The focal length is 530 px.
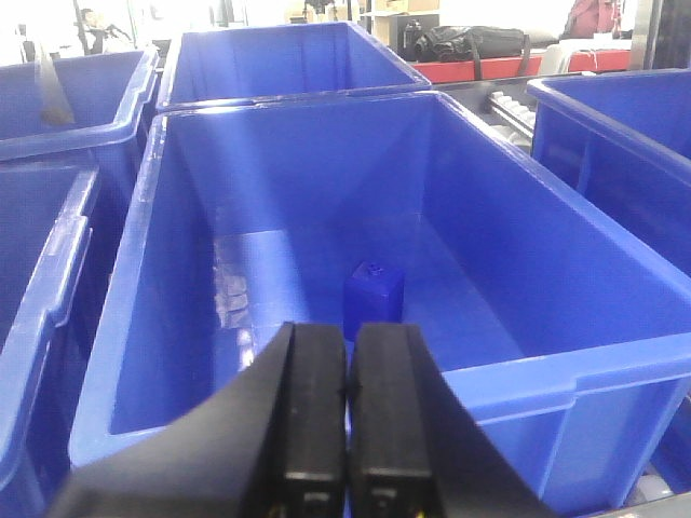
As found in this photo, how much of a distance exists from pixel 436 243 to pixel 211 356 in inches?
12.42

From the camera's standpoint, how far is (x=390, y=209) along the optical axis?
72.9 centimetres

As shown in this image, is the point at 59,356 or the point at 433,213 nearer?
the point at 59,356

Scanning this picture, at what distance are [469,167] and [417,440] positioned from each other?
0.530 m

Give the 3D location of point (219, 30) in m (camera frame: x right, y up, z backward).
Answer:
(-0.221, 0.393, -1.026)

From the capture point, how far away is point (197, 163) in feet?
2.127

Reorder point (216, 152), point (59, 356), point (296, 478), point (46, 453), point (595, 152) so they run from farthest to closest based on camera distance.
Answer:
point (216, 152), point (595, 152), point (59, 356), point (46, 453), point (296, 478)

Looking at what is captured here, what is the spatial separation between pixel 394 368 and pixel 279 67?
3.424 feet

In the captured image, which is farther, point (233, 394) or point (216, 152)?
point (216, 152)

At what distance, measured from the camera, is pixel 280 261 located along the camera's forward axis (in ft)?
2.140

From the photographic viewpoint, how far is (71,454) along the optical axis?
235mm

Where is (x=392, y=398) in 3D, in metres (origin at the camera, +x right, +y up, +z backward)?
(0.010, -0.028, -0.092)

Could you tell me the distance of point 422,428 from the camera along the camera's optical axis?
84 millimetres

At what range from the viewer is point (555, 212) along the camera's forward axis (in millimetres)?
432

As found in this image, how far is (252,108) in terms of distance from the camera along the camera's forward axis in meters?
0.634

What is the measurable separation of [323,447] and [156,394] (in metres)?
0.288

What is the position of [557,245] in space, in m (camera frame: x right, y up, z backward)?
(0.179, -0.008, -0.433)

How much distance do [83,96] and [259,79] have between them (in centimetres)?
37.4

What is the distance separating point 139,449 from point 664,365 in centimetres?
29.8

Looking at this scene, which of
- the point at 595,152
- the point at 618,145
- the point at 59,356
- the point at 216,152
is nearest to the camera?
the point at 59,356

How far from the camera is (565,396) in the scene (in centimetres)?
27.1

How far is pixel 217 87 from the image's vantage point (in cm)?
105.8

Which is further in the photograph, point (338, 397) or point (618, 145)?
point (618, 145)
